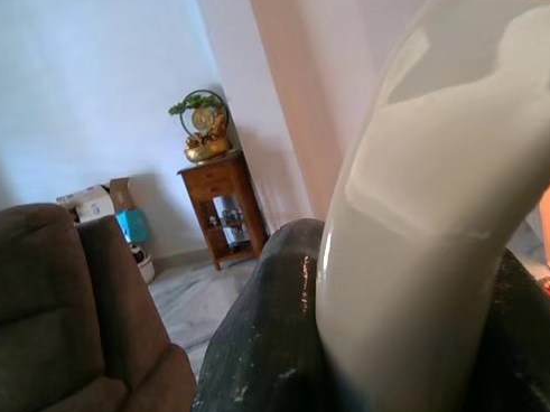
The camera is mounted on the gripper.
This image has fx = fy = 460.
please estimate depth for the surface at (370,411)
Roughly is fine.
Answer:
2 in.
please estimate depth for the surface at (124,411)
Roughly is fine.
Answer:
37 in.
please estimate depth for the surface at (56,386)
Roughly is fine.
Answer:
35 in.
